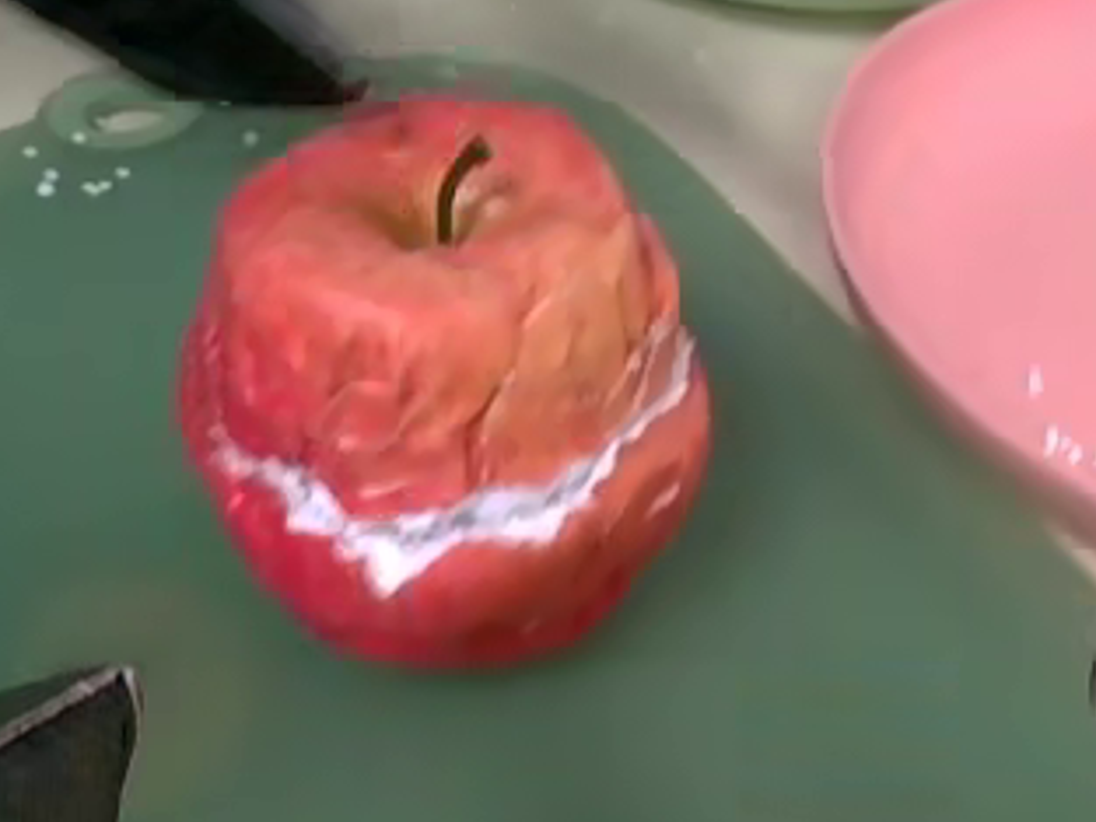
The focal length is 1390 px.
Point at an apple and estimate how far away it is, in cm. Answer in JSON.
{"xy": [446, 414], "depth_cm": 17.5}
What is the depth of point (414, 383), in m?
0.172
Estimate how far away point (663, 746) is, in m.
0.210
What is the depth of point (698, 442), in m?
0.202
